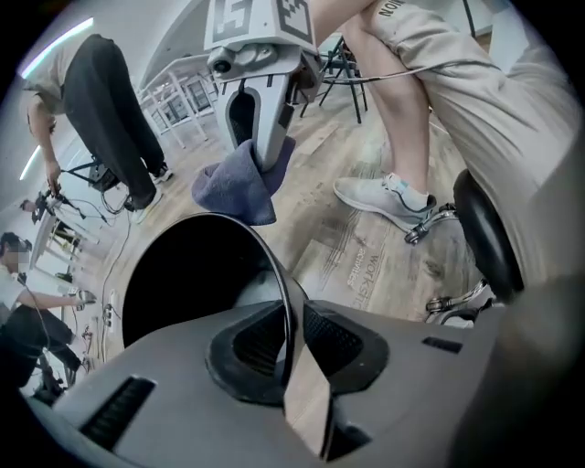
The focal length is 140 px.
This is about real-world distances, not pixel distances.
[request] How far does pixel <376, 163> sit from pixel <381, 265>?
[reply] around 17.5 inches
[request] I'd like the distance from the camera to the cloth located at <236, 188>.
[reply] around 5.1 inches
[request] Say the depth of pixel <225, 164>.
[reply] around 4.6 inches
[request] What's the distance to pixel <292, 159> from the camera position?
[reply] around 23.1 inches
